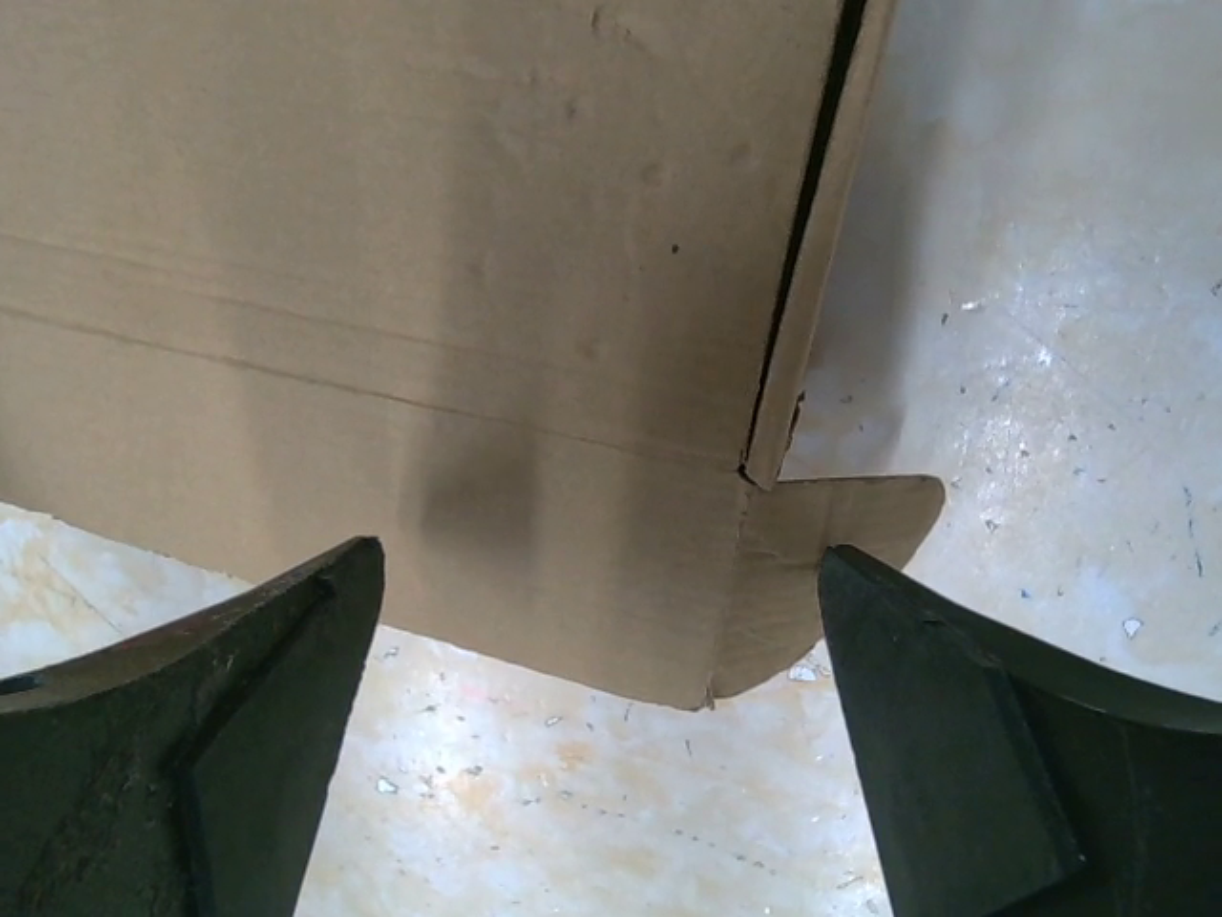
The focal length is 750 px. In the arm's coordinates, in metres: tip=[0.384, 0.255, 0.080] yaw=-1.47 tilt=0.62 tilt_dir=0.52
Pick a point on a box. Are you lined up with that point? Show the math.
Box: pixel (451, 277)
Where the gripper would land if lowered straight down: (592, 566)
Offset right in the image ≈ -0.026 m
Offset up in the image ≈ 0.055 m
Image right, in the arm's axes = (cos(yaw), sin(yaw)) = (cos(-1.47), sin(-1.47)) = (0.101, -0.995)
Image up, in the arm's axes = (-sin(yaw), cos(yaw)) = (0.995, 0.101)
Move = offset right × image right + offset up × image up = -0.026 × (0.101, -0.995) + 0.055 × (0.995, 0.101) = (0.052, 0.031) m
Goal = tip + move = (0.384, 0.255) + (0.052, 0.031) = (0.436, 0.286) m
Length of the move = √(0.052² + 0.031²) = 0.061 m
Lined up (within 0.02 m)? 0.061 ≥ 0.02, so no
